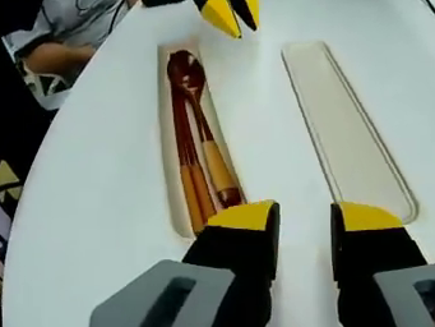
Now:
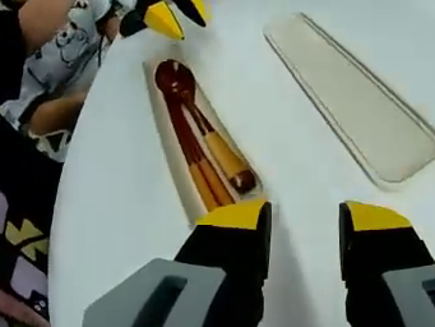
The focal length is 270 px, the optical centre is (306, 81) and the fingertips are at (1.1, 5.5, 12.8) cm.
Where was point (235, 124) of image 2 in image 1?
[233, 139]
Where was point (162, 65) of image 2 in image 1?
[177, 55]
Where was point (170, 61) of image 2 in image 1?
[186, 53]
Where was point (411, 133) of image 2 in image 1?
[391, 191]
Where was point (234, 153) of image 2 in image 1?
[226, 168]
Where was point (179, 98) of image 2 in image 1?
[185, 94]
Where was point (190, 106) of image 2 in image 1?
[195, 106]
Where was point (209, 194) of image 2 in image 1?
[195, 201]
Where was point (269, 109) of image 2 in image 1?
[270, 133]
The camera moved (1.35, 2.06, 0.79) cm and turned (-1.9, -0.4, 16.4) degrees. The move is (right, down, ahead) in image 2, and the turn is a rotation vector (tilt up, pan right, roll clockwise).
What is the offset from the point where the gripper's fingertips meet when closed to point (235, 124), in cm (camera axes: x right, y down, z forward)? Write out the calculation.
Same point in image 1: (233, 139)
Lens distortion: too large to triangulate
Depth by eye: about 20.8 cm
Right of the camera: about -5.7 cm
Down from the camera: about 3.4 cm
Offset = (right, down, depth) - fingertips = (-5.7, 3.4, 20.8) - (1.1, 5.5, 12.8) = (-6.8, -2.1, 8.0) cm
Between the fingers? no
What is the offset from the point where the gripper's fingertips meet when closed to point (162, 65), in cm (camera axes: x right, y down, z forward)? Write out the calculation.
Same point in image 1: (177, 55)
Lens distortion: too large to triangulate
Depth by eye: about 24.8 cm
Right of the camera: about -14.8 cm
Down from the camera: about -1.6 cm
Offset = (right, down, depth) - fingertips = (-14.8, -1.6, 24.8) - (1.1, 5.5, 12.8) = (-15.9, -7.1, 12.0) cm
Between the fingers? no
